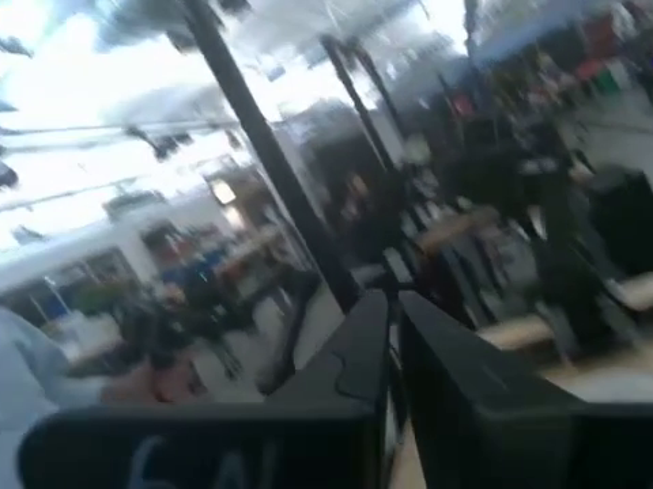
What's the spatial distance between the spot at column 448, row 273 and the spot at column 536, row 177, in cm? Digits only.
198.2
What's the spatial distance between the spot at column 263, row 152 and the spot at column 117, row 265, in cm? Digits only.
359.8
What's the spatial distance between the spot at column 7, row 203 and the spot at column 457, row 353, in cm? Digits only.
427.2
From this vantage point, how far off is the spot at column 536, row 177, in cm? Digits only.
51.2
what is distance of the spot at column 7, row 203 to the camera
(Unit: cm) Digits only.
352.6
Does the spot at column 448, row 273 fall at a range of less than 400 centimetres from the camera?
yes
